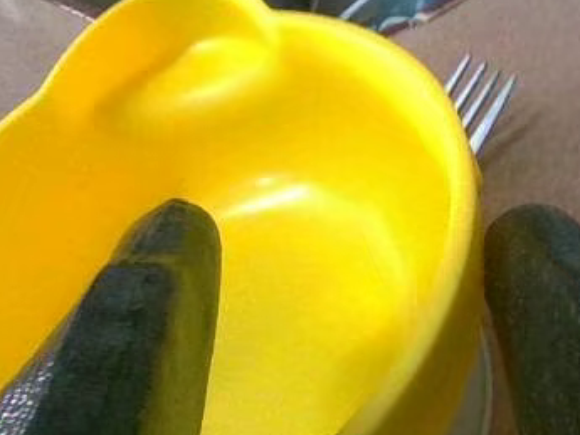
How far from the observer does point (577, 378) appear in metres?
0.071

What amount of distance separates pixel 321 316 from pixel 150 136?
0.061 meters

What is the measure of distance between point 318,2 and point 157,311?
535mm

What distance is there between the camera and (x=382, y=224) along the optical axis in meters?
0.155

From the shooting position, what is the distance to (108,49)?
0.511ft

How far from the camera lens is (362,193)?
0.158 metres

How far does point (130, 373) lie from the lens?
6.3cm

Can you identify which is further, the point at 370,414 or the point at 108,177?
the point at 108,177

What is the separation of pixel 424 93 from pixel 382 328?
5.5cm

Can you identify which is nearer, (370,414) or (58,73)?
(370,414)

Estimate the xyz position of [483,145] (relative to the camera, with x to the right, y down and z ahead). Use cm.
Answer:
(5.2, -1.9, 18.0)

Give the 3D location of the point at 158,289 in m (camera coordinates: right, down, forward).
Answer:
(-0.014, 0.008, 0.074)

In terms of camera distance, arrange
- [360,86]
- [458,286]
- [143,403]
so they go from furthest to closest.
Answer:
[360,86]
[458,286]
[143,403]

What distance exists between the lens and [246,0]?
0.493 ft

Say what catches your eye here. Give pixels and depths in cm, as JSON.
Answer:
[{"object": "fork", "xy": [481, 98], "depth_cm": 19.2}]

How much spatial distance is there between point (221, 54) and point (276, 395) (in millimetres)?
78

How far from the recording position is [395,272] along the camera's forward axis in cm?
15.1

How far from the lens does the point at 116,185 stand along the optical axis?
0.558ft
